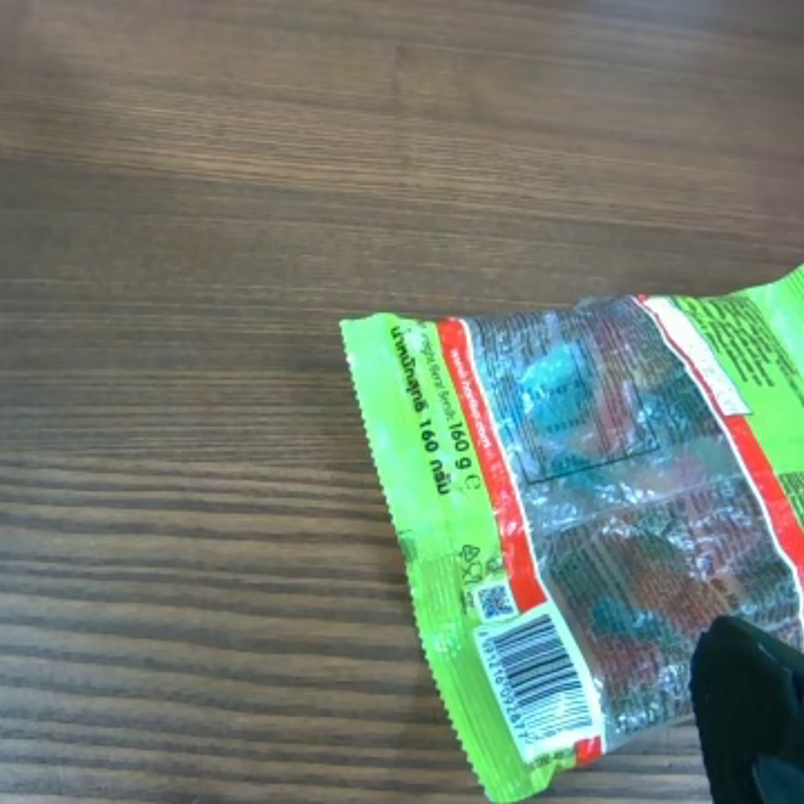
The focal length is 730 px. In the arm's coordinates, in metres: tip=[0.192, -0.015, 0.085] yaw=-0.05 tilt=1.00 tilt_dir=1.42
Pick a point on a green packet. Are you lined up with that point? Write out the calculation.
Green packet: at (659, 470)
Going straight down, the gripper lands at: (259, 740)
Offset right in the image ≈ 0.111 m
Offset up in the image ≈ 0.072 m
Image right, in the arm's axes = (cos(yaw), sin(yaw)) = (cos(-0.05), sin(-0.05)) = (0.999, -0.050)
Image up, in the arm's axes = (-sin(yaw), cos(yaw)) = (0.050, 0.999)
Move = offset right × image right + offset up × image up = 0.111 × (0.999, -0.050) + 0.072 × (0.050, 0.999) = (0.114, 0.066) m
Goal = tip + move = (0.192, -0.015) + (0.114, 0.066) = (0.306, 0.051) m
Distance to move = √(0.114² + 0.066²) = 0.132 m
Lined up (within 0.02 m)? 0.132 ≥ 0.02, so no
